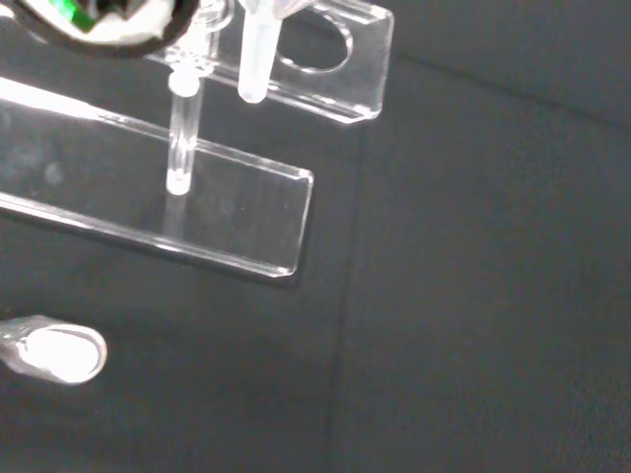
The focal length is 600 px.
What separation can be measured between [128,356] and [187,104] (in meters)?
0.168

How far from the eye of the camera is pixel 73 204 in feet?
1.410

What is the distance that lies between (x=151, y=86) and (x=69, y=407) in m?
0.258

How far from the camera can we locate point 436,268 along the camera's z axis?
0.494 metres

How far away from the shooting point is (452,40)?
2.035 ft

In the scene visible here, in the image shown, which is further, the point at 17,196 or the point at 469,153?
the point at 469,153

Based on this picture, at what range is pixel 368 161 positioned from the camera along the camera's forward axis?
52.2 cm

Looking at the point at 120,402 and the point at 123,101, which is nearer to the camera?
the point at 120,402

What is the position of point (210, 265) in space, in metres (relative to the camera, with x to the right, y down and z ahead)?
(-0.079, 0.021, 0.439)

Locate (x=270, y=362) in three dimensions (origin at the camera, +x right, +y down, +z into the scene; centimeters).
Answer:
(-3.3, 8.7, 42.1)

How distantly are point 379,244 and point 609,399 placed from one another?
221mm

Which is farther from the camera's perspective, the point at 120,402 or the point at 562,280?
the point at 562,280

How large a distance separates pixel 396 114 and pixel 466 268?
15.7 cm

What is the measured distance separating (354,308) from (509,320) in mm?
133

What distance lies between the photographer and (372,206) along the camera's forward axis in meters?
0.503

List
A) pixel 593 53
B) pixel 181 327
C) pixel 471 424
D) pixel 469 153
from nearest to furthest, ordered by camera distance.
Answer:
pixel 181 327
pixel 471 424
pixel 469 153
pixel 593 53

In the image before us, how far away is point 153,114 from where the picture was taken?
48.1cm

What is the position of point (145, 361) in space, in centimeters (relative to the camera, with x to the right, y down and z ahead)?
(-11.4, 8.2, 39.9)

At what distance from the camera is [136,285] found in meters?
0.419

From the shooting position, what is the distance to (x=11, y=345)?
37.0 cm

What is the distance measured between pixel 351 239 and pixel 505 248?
14.1 cm

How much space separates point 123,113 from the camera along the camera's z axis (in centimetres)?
47.4

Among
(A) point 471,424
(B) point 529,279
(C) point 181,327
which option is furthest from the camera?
(B) point 529,279
